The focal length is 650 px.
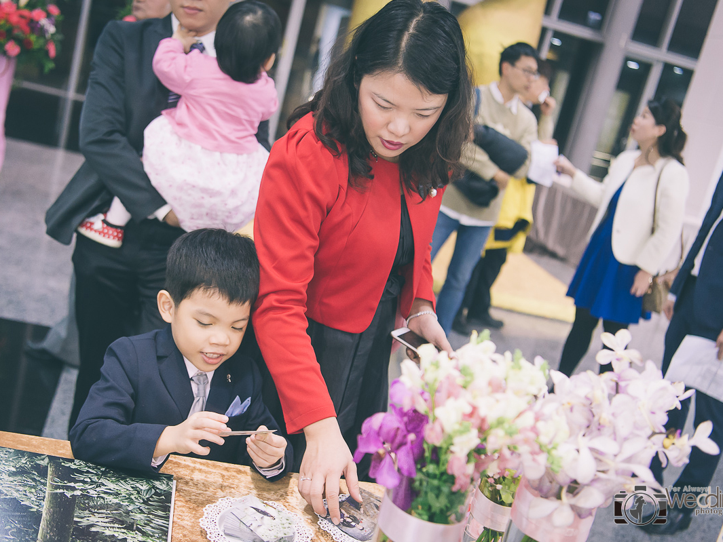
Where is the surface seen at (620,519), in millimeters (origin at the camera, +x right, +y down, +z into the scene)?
(454, 436, 1137)

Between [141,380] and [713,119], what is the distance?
5.36 meters

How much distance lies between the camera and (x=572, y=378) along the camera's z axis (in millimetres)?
923

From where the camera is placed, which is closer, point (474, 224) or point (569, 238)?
point (474, 224)

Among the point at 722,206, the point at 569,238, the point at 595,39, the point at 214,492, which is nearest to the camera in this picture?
the point at 214,492

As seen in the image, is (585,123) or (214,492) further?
(585,123)

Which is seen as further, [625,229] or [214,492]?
[625,229]

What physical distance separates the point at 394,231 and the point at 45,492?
765 millimetres

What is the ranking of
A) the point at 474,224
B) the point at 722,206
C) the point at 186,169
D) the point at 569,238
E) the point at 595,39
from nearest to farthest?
the point at 186,169 < the point at 722,206 < the point at 474,224 < the point at 569,238 < the point at 595,39

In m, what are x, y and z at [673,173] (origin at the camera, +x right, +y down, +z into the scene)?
(1.47, -0.46, 3.04)

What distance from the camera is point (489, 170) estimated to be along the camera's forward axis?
11.8 feet

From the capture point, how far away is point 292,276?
1177 mm

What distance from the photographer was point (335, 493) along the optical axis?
3.44ft

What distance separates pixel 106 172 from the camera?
175 centimetres

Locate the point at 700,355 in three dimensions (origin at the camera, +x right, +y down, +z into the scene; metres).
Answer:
(1.32, 0.33, 2.53)

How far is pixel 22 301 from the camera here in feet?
10.7

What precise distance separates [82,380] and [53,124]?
256 inches

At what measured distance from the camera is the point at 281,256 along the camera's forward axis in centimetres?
117

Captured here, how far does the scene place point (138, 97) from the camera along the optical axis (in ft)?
5.89

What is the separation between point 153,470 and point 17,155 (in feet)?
20.0

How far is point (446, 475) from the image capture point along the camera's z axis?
0.80 meters

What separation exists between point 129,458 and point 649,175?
2.81 metres

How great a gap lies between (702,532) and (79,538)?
2.73m
